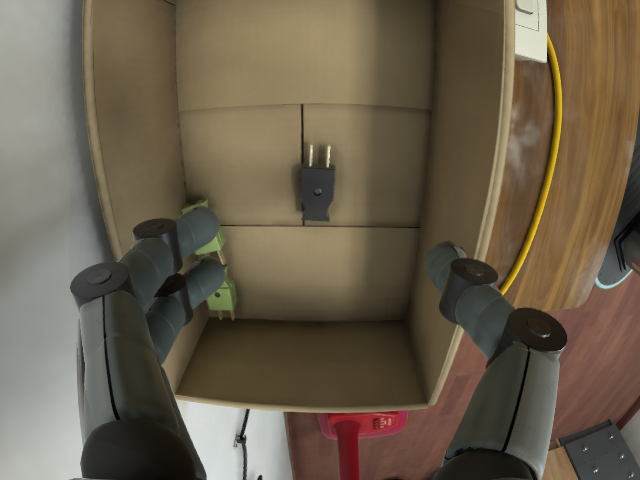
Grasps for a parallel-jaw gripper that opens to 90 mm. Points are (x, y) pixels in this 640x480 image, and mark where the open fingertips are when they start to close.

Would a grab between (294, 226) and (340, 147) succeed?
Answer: Yes

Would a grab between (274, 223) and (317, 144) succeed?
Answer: No

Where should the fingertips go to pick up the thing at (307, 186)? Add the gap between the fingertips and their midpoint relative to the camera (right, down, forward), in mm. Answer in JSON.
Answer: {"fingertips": [[287, 177], [348, 182]], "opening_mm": 47, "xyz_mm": [-2, -46, 242]}

